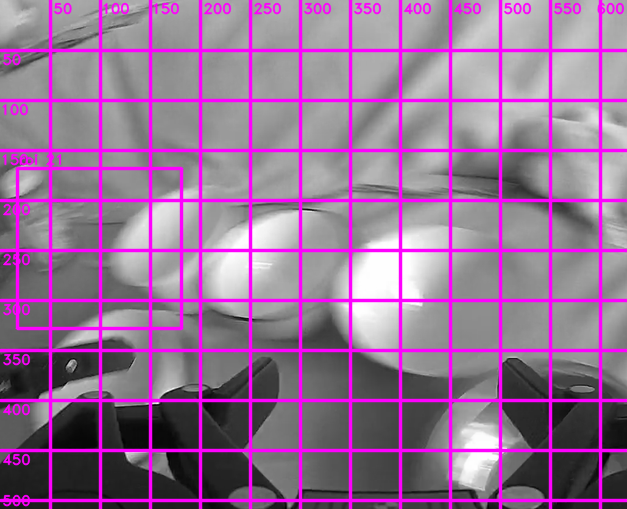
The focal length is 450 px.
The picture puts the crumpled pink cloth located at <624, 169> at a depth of 41 centimetres.
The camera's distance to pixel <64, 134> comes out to 68 centimetres.
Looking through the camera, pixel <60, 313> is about 58 centimetres away.
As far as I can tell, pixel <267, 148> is 61 centimetres from the camera.
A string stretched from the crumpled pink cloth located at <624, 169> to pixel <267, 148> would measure 45 centimetres.
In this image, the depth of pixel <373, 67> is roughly 51 centimetres.
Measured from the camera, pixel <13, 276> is 65 centimetres away.
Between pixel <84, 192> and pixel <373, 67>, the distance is 56 centimetres.
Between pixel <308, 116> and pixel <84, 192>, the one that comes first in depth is pixel <308, 116>.
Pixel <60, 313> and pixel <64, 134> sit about 31 centimetres from each other.
